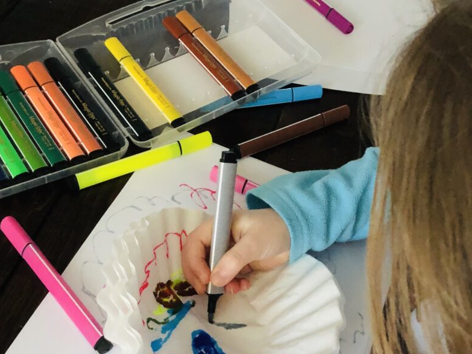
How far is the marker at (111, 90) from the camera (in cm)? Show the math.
Edge pixels: (75, 49), (147, 140)
Physical size across the line of sight ≈ 11.5 cm
Size in pixels = √((147 − 75)² + (140 − 49)²) = 116 px
Focal length ≈ 560 px
Depth = focal length × physical size ÷ size in pixels = 560 × 11.5 ÷ 116 = 55.5 cm
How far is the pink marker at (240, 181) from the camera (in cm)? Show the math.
Edge pixels: (211, 168), (254, 188)
Physical size across the line of sight ≈ 4.4 cm
Size in pixels = √((254 − 211)² + (188 − 168)²) = 47 px
Depth = focal length × physical size ÷ size in pixels = 560 × 4.4 ÷ 47 = 52.4 cm
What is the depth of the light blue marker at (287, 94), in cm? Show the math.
Edge pixels: (243, 105), (322, 94)
Physical size across the line of sight ≈ 8.4 cm
Size in pixels = √((322 − 243)² + (105 − 94)²) = 80 px
Depth = focal length × physical size ÷ size in pixels = 560 × 8.4 ÷ 80 = 58.8 cm
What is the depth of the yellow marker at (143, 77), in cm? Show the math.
Edge pixels: (107, 38), (180, 125)
Physical size across the line of sight ≈ 11.7 cm
Size in pixels = √((180 − 107)² + (125 − 38)²) = 114 px
Depth = focal length × physical size ÷ size in pixels = 560 × 11.7 ÷ 114 = 57.5 cm
